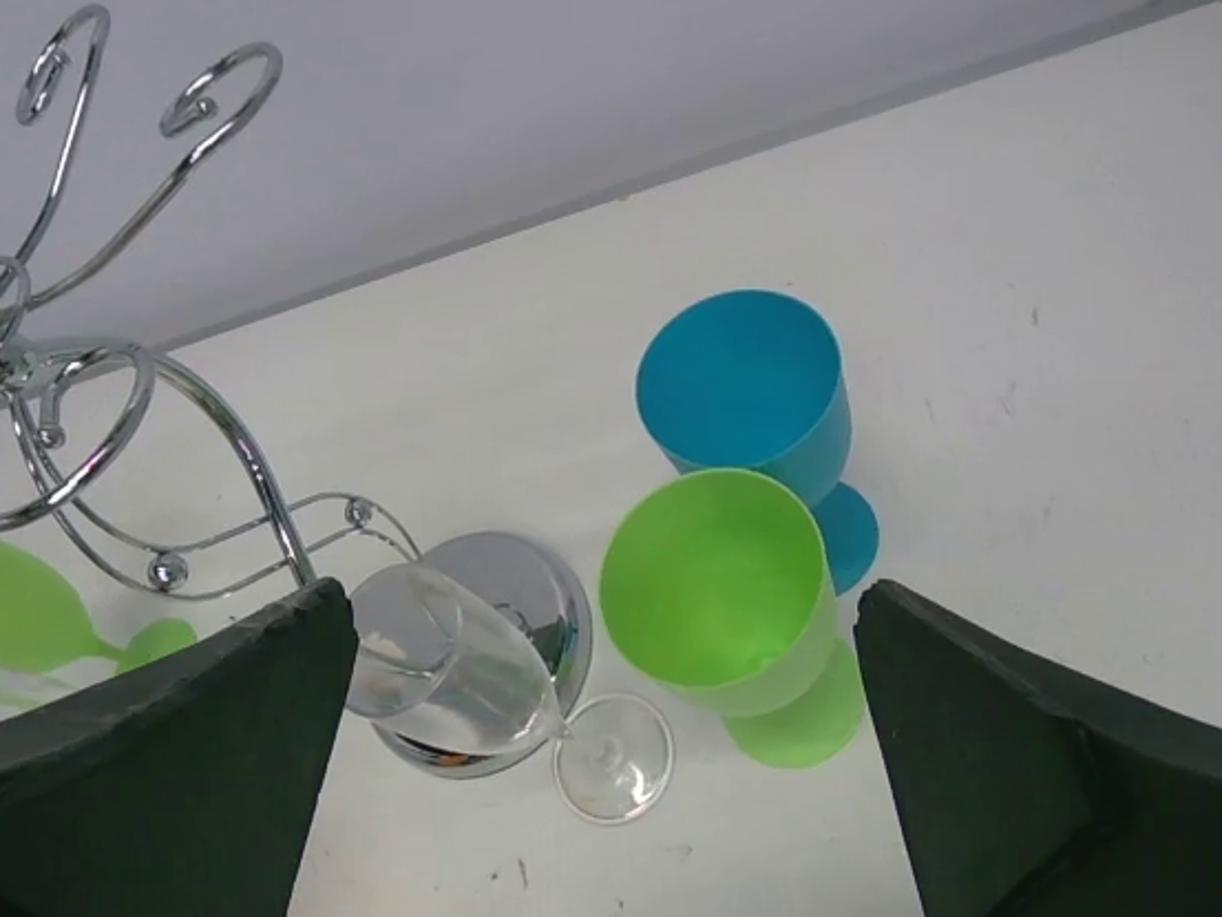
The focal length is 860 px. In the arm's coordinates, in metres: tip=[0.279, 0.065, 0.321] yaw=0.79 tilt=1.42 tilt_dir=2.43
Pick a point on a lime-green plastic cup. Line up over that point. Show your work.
Lime-green plastic cup: at (714, 577)
Spot straight below the gripper: (847, 847)
Gap right in the picture ≈ -0.027 m
Gap up in the picture ≈ 0.090 m
Picture right, in the arm's axes = (cos(yaw), sin(yaw)) = (cos(0.79), sin(0.79)) = (0.704, 0.710)
Picture up, in the arm's axes = (-sin(yaw), cos(yaw)) = (-0.710, 0.704)
Move = gap right × picture right + gap up × picture up = -0.027 × (0.704, 0.710) + 0.090 × (-0.710, 0.704) = (-0.083, 0.044) m
Target = tip + move = (0.279, 0.065) + (-0.083, 0.044) = (0.196, 0.109) m
Distance to move = √((-0.083)² + 0.044²) = 0.094 m
Already lined up (within 0.02 m)? 0.094 ≥ 0.02, so no
